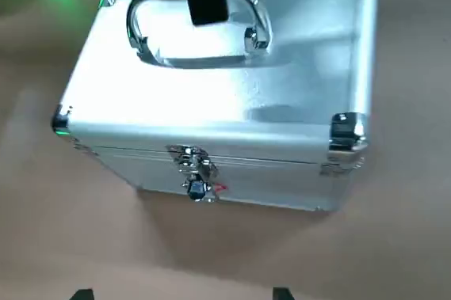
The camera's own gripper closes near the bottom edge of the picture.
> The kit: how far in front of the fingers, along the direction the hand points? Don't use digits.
eight centimetres
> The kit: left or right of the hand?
right
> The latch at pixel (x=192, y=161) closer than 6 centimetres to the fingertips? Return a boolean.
false
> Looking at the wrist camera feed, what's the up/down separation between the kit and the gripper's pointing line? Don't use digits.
up by eleven centimetres
